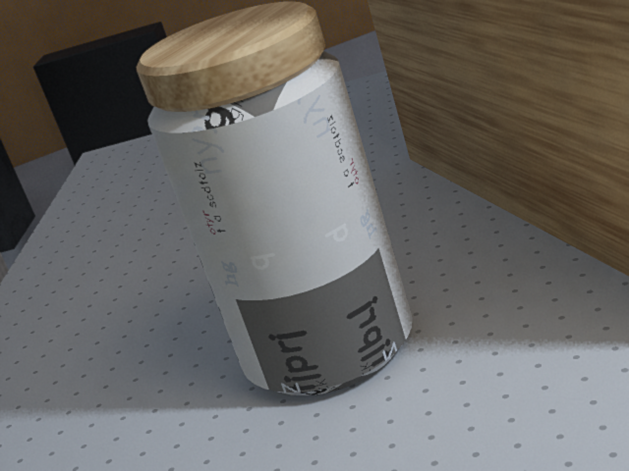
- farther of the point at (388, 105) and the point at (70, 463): the point at (388, 105)
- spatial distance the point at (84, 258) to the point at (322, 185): 24.4 cm
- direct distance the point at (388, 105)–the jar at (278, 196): 30.3 cm
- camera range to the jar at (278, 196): 31.9 cm
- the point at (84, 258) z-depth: 53.2 cm
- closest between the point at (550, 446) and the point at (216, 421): the point at (550, 446)
